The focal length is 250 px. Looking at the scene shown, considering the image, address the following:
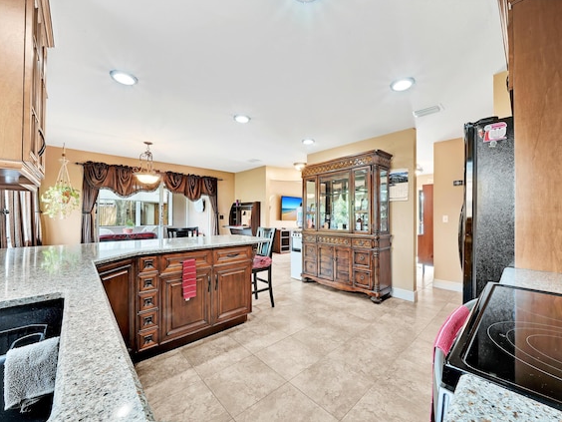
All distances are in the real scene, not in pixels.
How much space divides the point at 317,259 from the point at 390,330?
5.58 ft

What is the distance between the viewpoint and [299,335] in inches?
97.4

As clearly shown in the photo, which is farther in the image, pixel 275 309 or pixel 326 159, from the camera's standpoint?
pixel 326 159

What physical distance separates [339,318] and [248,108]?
268cm

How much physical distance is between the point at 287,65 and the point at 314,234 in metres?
2.69

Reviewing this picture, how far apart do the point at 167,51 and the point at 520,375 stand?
2538mm

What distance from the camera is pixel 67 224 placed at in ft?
16.6

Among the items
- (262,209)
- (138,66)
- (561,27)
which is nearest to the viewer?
(561,27)

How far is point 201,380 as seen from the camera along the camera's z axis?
185 cm

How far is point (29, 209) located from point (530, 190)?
6.24 metres

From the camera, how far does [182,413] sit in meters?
1.56

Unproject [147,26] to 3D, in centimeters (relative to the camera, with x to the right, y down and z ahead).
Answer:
(-88, -124, 171)

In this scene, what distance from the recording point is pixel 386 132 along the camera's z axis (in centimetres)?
364

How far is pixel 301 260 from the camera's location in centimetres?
450

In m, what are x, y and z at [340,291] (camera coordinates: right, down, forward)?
(0.94, 1.26, 3.88)

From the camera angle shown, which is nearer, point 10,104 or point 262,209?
point 10,104

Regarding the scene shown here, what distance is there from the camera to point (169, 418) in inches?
60.2

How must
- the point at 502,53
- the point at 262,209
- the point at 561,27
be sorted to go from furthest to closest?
the point at 262,209, the point at 502,53, the point at 561,27

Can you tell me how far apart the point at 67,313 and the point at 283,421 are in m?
1.32

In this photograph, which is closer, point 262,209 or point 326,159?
point 326,159

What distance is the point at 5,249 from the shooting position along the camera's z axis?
7.36ft

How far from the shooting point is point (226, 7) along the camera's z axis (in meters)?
1.52

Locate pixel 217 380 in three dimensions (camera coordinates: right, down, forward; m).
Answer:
(-0.45, 1.23, 1.85)
